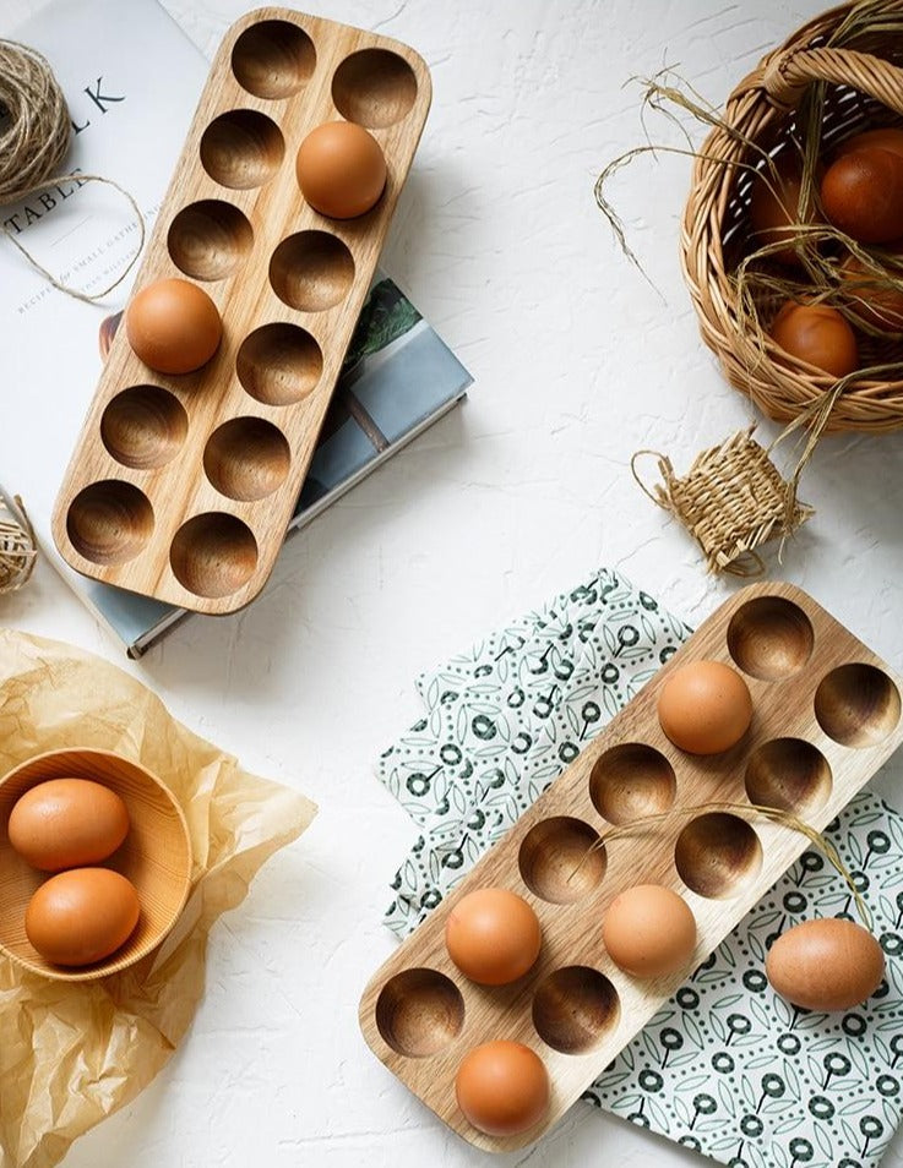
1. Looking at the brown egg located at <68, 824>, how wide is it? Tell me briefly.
Side to side, the width of the brown egg located at <68, 824> is about 43 mm.
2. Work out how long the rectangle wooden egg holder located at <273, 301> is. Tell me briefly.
The longest measurement of the rectangle wooden egg holder located at <273, 301> is around 301 mm.
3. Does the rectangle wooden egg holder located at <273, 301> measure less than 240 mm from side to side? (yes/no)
yes
